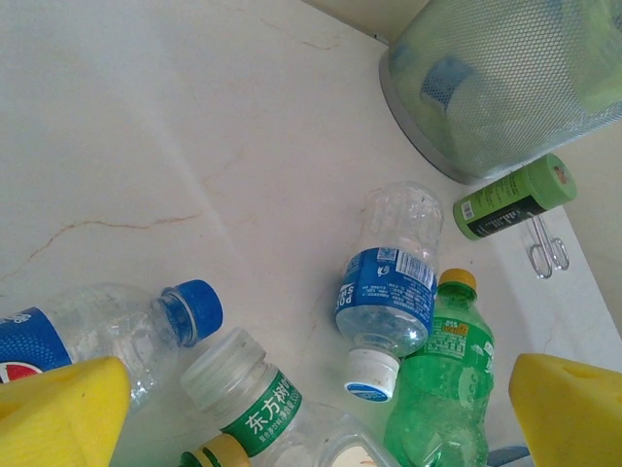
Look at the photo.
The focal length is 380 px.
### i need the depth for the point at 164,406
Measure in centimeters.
Looks like 19.2 centimeters.

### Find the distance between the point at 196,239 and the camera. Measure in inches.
9.4 inches.

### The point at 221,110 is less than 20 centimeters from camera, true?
No

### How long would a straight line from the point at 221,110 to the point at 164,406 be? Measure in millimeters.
It comes to 207 millimeters.

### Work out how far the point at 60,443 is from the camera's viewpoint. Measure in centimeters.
It's roughly 7.1 centimeters from the lens.

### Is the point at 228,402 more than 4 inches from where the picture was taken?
Yes

